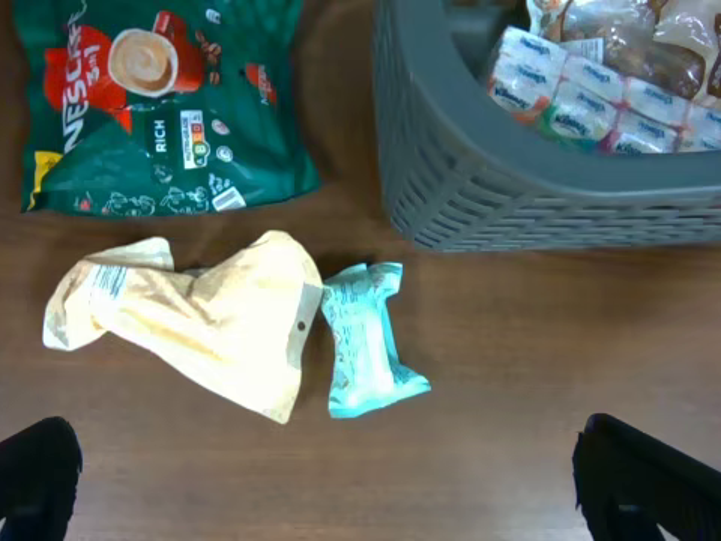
Along the camera's viewing axis, the teal packet at pixel (365,338) is 377 mm out.
Along the camera's viewing axis, the cream packet at pixel (200,317) is 378 mm out.
Along the camera's viewing axis, the spot at (496,123) is 152 mm out.
Along the camera's viewing axis, the spot at (233,426) is 394 mm out.
Along the camera's viewing axis, the spot at (56,209) is 375 mm out.
Along the camera's viewing axis, the spot at (21,166) is 414 mm out.
Measured from the camera, the spot at (397,308) is 432 mm away.
